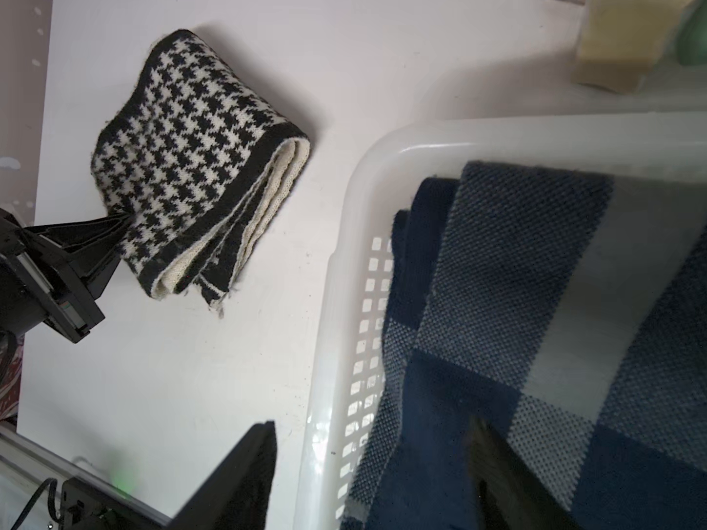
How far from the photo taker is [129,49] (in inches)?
16.28

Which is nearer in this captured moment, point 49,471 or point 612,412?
point 612,412

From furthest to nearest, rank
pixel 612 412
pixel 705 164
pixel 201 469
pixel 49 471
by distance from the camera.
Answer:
1. pixel 49 471
2. pixel 201 469
3. pixel 612 412
4. pixel 705 164

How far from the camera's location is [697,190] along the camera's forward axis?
0.364 ft

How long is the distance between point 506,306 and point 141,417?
421 millimetres

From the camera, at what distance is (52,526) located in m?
0.454

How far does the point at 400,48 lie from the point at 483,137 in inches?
6.59

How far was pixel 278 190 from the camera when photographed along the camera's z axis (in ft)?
0.970

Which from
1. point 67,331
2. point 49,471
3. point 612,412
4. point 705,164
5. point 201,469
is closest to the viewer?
point 705,164

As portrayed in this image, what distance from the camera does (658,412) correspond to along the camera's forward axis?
131mm

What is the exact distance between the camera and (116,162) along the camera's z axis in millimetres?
332

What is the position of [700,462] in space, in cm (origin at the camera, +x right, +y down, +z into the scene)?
(13.9, 7.4, 12.7)

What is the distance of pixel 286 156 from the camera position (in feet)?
0.882

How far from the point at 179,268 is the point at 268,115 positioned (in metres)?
0.145

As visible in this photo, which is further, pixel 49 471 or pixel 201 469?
pixel 49 471

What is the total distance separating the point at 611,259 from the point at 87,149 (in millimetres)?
580

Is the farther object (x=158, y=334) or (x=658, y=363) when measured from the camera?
(x=158, y=334)

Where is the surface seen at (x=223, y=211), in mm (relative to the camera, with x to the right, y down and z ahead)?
(-108, -42, 277)

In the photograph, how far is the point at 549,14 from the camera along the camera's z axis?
21.6 centimetres

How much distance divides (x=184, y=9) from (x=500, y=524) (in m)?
0.496

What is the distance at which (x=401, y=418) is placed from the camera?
181 mm

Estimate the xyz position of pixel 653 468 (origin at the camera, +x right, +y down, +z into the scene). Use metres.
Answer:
(0.124, 0.079, 0.133)

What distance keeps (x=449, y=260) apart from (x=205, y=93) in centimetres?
26.1
